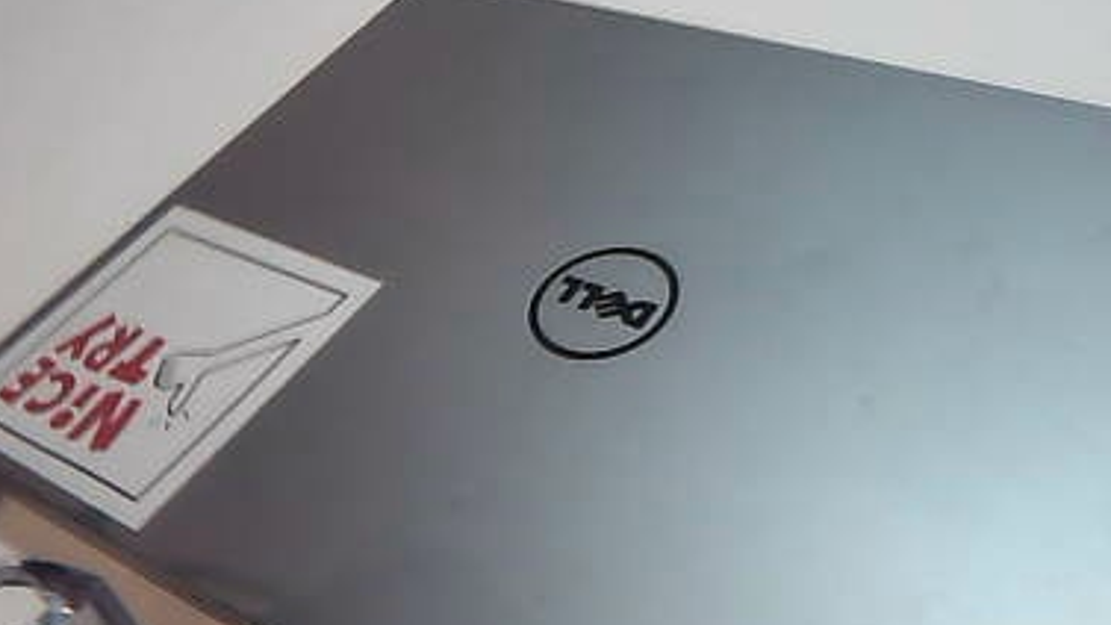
From this photo, how wide is the round logo?
1. 0.061m
2. 0.095m
3. 0.040m
3
